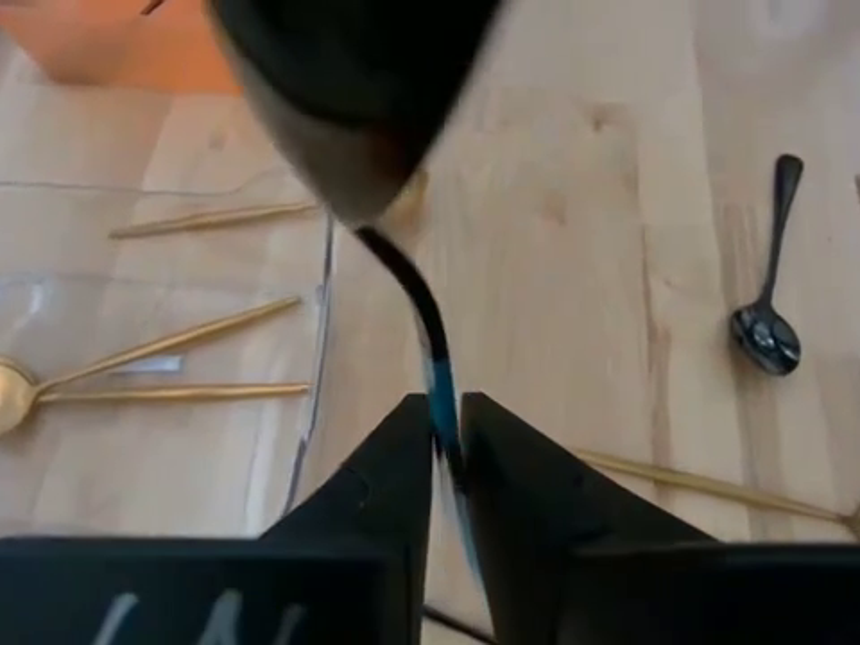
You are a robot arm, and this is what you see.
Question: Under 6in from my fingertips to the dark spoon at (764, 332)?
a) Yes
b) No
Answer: b

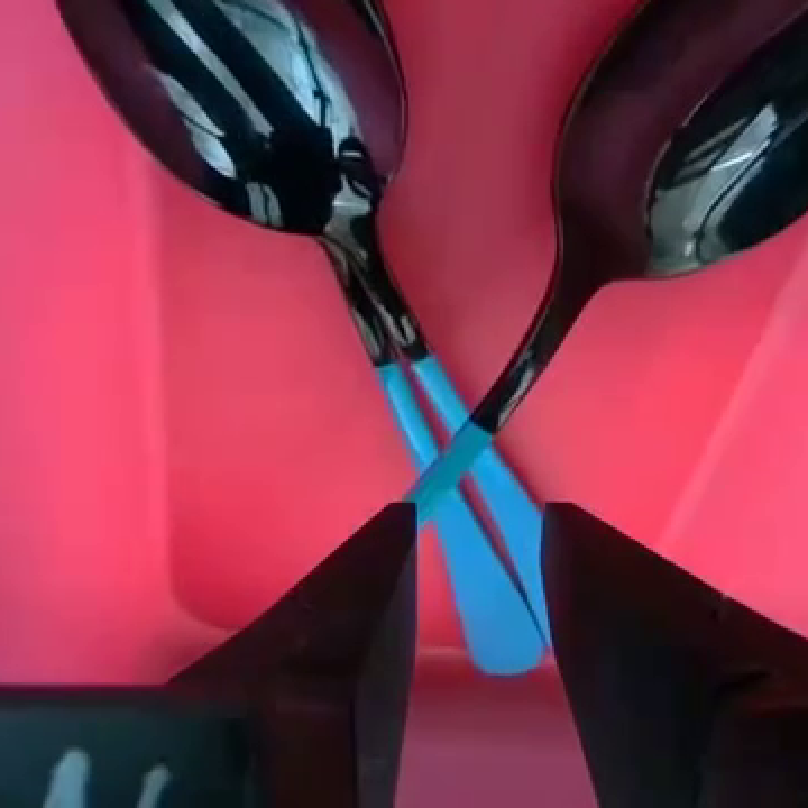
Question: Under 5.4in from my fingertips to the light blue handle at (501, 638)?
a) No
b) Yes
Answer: b

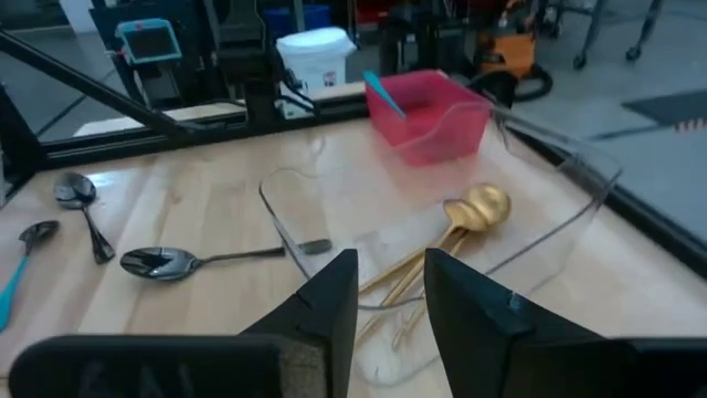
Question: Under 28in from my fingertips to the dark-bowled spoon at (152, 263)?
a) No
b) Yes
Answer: b

